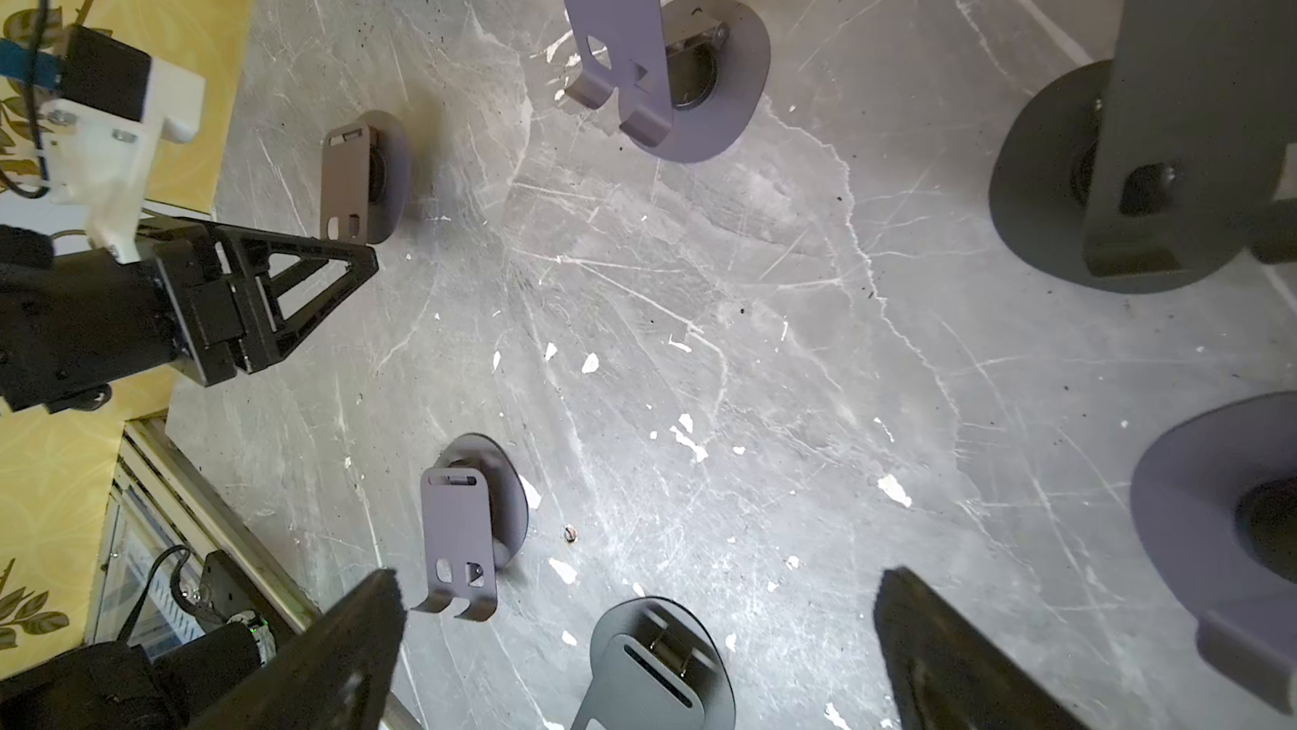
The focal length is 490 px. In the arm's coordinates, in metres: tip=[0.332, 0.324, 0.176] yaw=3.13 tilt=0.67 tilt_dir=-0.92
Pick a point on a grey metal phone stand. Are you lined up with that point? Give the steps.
Grey metal phone stand: pixel (690, 51)
Where the gripper would land if it went straight down: (778, 446)
Error right in the image ≈ -0.037 m
Error up in the image ≈ 0.185 m
Image right, in the arm's axes = (cos(yaw), sin(yaw)) = (cos(3.13), sin(3.13)) = (-1.000, 0.012)
Image up, in the arm's axes = (-sin(yaw), cos(yaw)) = (-0.012, -1.000)
Move = error right · image right + error up · image up = -0.037 · (-1.000, 0.012) + 0.185 · (-0.012, -1.000) = (0.035, -0.185) m
Target = tip + move = (0.332, 0.324) + (0.035, -0.185) = (0.367, 0.139) m
Distance to move = √(0.035² + (-0.185)²) = 0.188 m
Lined up (within 0.02 m)? 0.188 ≥ 0.02, so no
